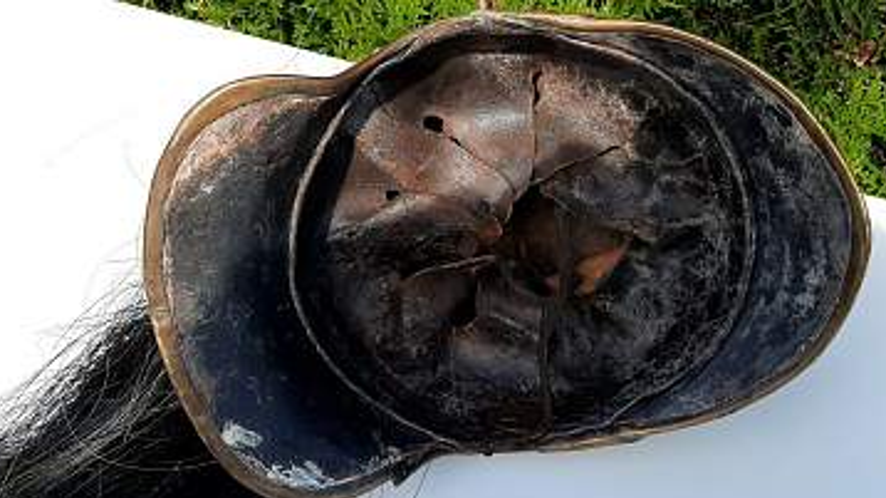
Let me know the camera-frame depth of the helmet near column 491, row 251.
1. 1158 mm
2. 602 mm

1.

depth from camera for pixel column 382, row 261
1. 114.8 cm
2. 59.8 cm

1.

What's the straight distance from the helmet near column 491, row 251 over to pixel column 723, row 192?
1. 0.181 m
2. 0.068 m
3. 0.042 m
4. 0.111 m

4.

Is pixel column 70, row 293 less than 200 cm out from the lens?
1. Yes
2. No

1.

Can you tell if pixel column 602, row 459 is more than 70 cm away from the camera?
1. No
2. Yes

2.

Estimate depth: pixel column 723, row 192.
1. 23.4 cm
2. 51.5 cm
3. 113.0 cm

3.

